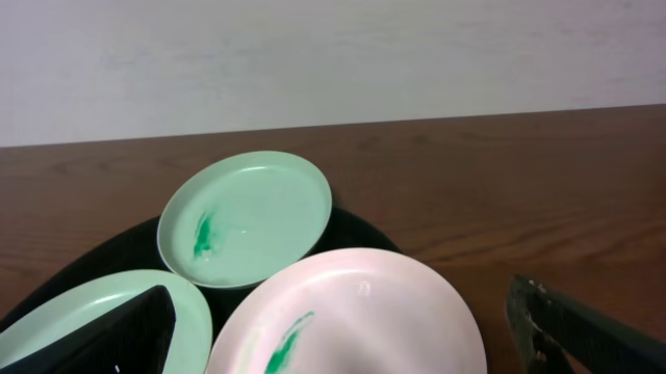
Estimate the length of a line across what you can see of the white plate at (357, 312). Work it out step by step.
Actual span ≈ 17.3 cm
Edge pixels: (235, 311), (469, 311)
Apparent span = 469 - 235 = 234 px
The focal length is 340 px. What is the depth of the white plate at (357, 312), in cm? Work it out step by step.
Depth = focal length · actual span / apparent span = 340 · 17.3 / 234 = 25.1 cm
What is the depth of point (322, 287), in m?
0.277
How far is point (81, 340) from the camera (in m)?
0.065
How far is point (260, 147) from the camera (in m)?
0.570
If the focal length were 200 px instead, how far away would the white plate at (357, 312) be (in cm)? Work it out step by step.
Depth = focal length · actual span / apparent span = 200 · 17.3 / 234 = 14.8 cm
